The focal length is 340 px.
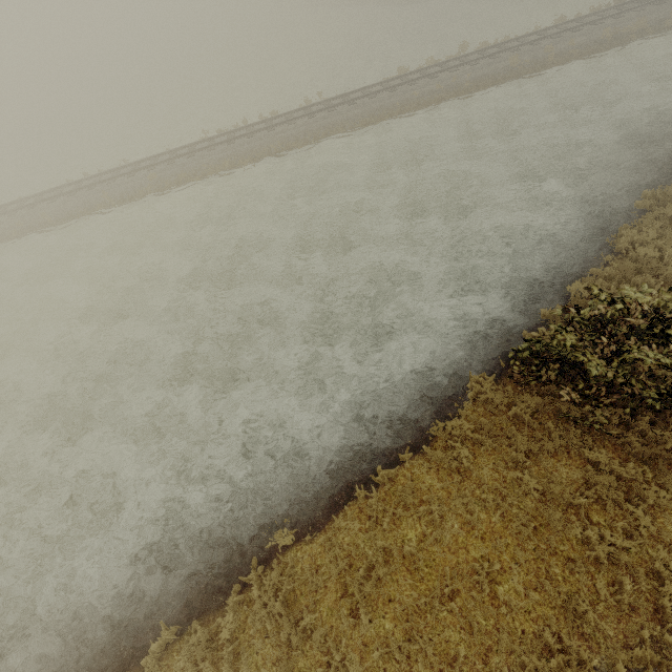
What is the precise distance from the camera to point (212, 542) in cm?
790

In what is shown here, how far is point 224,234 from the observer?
677 inches

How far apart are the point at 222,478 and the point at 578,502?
320 inches

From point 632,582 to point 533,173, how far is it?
14.7 meters

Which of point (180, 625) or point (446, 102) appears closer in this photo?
point (180, 625)

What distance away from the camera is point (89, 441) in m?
10.8

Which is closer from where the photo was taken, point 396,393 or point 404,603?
point 404,603

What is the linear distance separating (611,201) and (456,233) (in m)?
5.53

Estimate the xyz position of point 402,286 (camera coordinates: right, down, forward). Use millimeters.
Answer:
(2394, -1791, 12062)

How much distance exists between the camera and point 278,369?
10922mm

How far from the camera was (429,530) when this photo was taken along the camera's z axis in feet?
23.1

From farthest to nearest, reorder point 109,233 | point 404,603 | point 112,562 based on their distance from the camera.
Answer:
1. point 109,233
2. point 112,562
3. point 404,603

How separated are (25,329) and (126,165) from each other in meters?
14.1

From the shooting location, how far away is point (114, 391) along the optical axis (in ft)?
39.1

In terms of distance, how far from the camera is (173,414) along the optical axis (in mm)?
10711

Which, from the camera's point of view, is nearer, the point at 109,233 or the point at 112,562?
the point at 112,562

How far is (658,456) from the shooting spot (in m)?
6.57

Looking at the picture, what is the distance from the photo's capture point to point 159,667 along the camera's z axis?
6.57m

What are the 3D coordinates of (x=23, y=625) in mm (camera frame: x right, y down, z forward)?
(-7172, 6642, 7715)

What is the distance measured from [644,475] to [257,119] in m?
32.0

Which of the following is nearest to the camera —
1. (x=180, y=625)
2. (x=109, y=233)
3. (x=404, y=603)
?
(x=404, y=603)
